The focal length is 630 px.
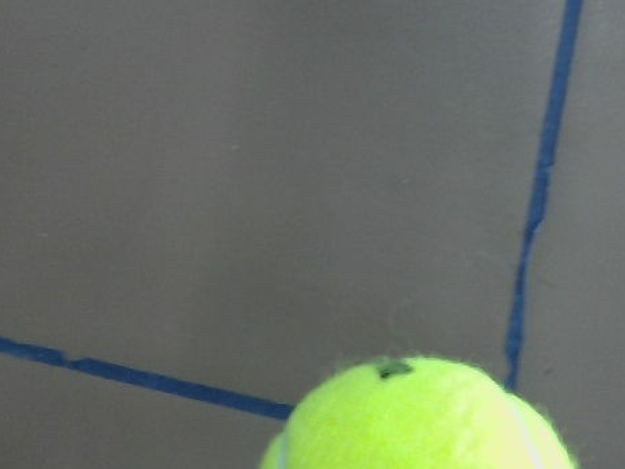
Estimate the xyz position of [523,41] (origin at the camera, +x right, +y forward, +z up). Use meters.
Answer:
(0.130, 0.376, 0.119)

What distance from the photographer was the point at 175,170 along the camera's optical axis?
16.09 inches

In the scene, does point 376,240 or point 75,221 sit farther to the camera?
point 75,221

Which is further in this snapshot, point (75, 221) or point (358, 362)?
point (75, 221)

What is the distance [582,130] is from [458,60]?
0.09 metres

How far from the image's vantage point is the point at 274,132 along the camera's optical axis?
39.9cm

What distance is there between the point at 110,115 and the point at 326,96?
0.14m

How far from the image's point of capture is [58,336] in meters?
0.41

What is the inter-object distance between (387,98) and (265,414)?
208mm

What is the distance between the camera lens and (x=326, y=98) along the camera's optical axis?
395 mm

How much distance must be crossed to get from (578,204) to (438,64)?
0.12m

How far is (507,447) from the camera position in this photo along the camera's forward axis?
136 mm

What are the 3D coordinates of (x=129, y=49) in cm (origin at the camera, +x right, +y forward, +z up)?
(-12.1, 42.2, 12.3)

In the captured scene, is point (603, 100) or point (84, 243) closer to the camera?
point (603, 100)

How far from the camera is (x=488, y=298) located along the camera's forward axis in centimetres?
36.6

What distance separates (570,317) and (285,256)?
0.568 ft

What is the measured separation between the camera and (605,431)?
1.144ft

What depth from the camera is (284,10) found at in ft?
1.33

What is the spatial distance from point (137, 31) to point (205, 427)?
0.26 meters

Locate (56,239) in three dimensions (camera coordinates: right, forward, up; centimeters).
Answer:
(-16.6, 41.9, -0.3)

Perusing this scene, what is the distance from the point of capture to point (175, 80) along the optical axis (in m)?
0.41
